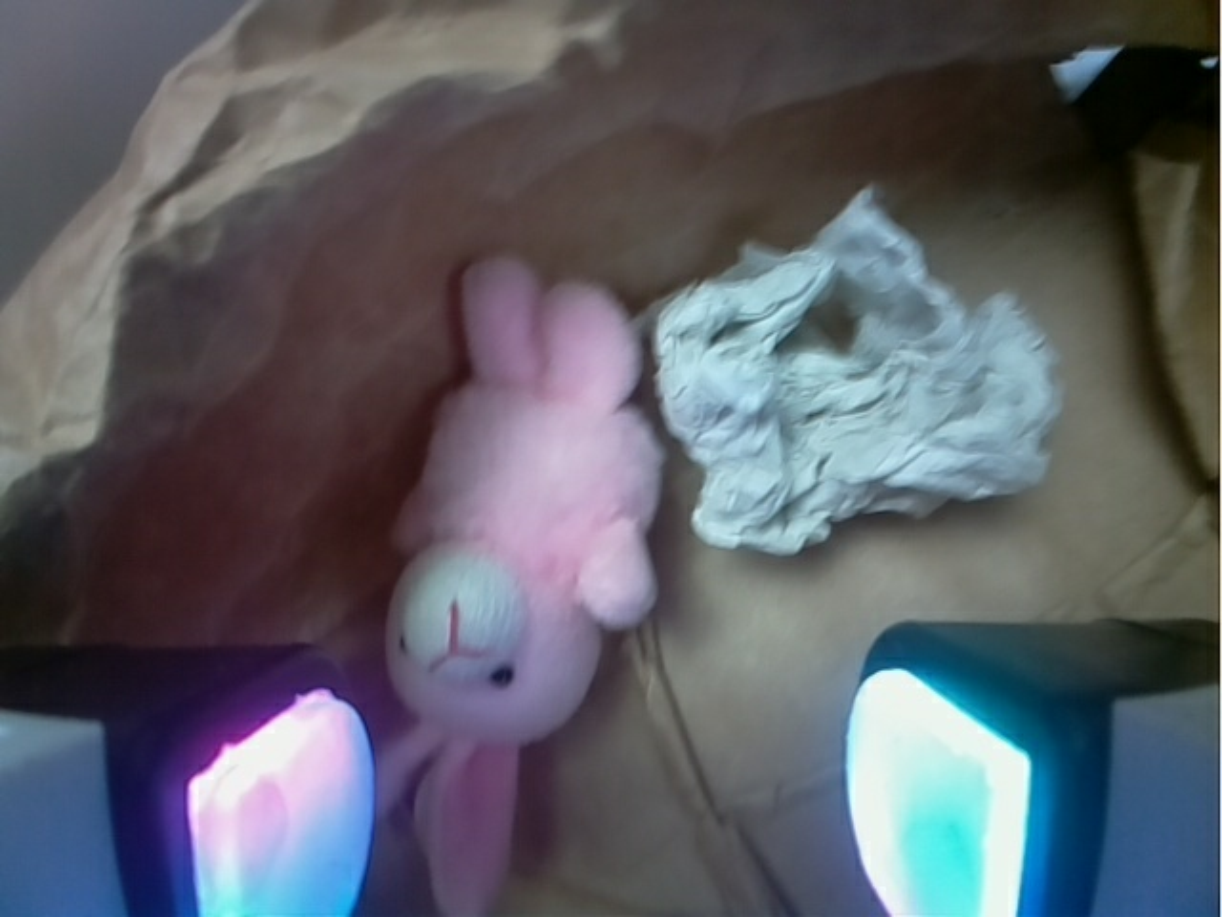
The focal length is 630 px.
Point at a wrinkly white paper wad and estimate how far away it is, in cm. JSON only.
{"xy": [852, 404], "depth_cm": 10.0}
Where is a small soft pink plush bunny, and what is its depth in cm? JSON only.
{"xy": [520, 575], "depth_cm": 9.5}
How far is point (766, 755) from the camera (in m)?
0.113
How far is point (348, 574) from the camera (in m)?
0.126
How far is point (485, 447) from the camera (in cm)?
10.4
